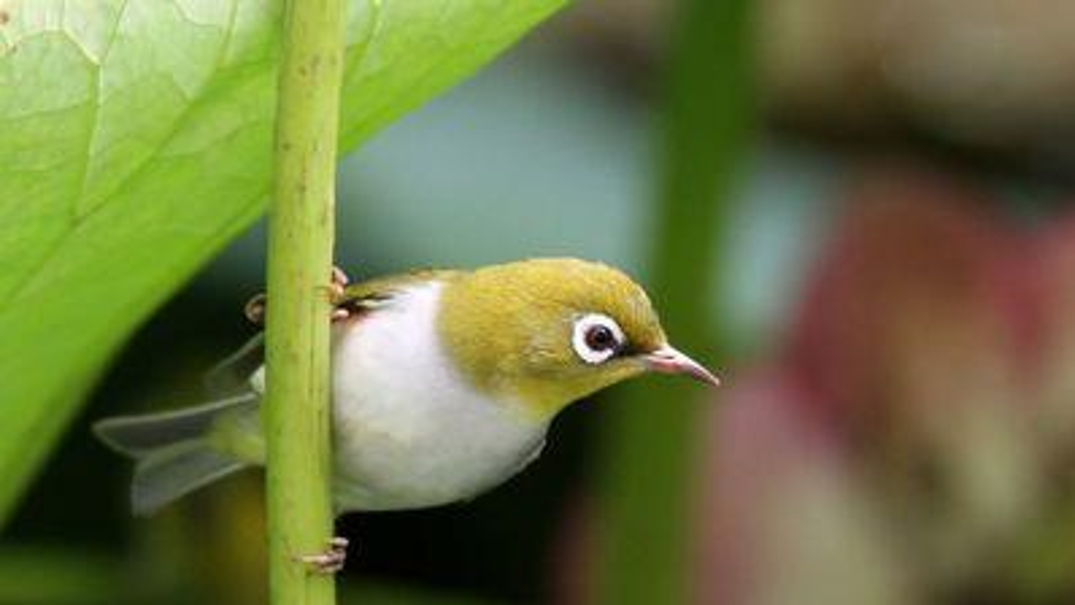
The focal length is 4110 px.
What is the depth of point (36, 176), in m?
0.62
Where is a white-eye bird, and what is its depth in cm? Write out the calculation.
Location: (425, 384)
Edges: (139, 465), (657, 320)
Span in the image = √((657 - 139)² + (465 - 320)²) = 538 px
Real span ≈ 7.4 cm
Distance = focal length × real span / span in the image = 4110 × 7.4 / 538 = 56.5 cm
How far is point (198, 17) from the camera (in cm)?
60.2
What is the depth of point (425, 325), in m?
0.57
